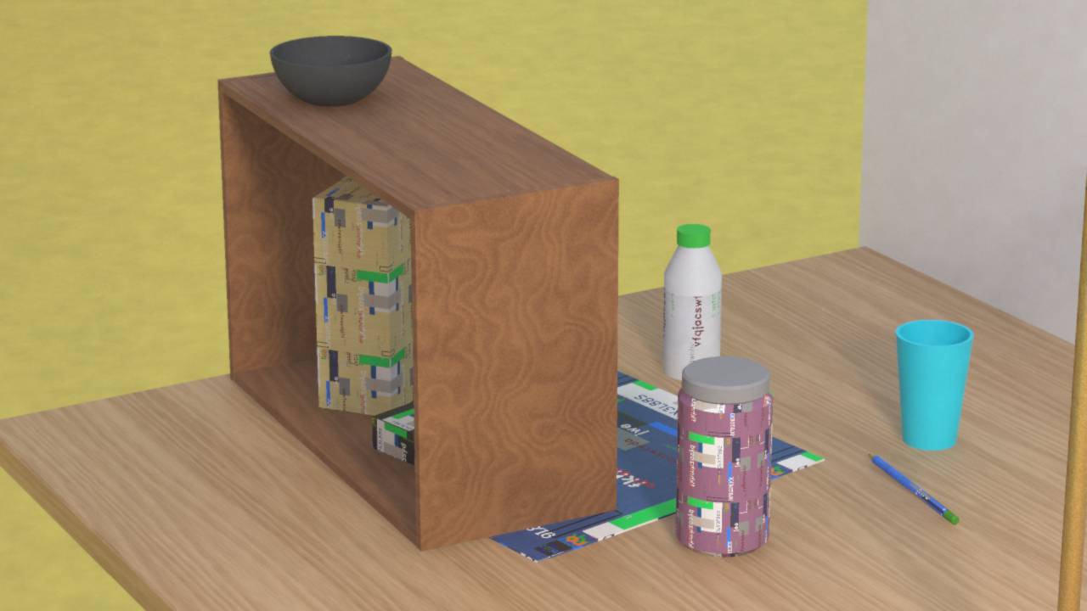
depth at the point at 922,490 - 2.30 metres
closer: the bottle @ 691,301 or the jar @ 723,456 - The jar
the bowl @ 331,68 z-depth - 2.33 metres
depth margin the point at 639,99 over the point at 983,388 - 3.32 metres
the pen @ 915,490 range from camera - 2.30 metres
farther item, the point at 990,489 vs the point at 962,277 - The point at 962,277
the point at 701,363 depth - 2.19 metres
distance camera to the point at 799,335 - 2.65 metres
